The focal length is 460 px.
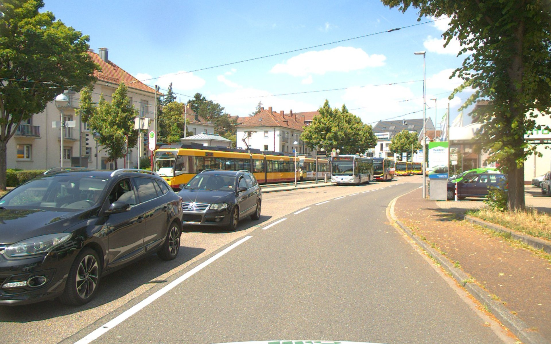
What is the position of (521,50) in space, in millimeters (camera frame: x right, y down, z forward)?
(6705, -3144, 12896)

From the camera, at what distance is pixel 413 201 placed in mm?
24626

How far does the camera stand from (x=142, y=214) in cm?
645

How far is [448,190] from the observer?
25.8 m

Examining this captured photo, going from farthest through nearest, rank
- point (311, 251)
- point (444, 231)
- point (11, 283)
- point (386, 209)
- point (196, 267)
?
point (386, 209)
point (444, 231)
point (311, 251)
point (196, 267)
point (11, 283)

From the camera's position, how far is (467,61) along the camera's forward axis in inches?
552

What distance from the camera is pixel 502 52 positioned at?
12.9 metres

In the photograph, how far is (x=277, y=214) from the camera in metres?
16.1

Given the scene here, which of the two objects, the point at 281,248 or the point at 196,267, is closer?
the point at 196,267

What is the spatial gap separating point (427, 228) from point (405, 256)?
3829 millimetres

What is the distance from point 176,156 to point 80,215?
28.0m

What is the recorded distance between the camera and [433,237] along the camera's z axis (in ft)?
34.5

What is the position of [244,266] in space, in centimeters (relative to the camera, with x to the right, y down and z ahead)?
(-57, 150, 749)

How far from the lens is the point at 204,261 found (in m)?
7.70

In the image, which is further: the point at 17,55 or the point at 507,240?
the point at 17,55

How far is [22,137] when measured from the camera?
39.7m

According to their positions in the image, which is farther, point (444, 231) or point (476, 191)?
point (476, 191)

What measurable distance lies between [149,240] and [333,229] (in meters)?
6.60

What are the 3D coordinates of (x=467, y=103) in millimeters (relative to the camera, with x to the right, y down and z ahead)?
(5134, -1722, 12666)

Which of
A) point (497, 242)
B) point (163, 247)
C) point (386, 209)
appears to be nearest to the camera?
point (163, 247)

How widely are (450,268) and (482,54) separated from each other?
8.47 metres

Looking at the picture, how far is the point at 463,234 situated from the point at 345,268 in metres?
4.93

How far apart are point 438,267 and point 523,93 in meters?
7.83
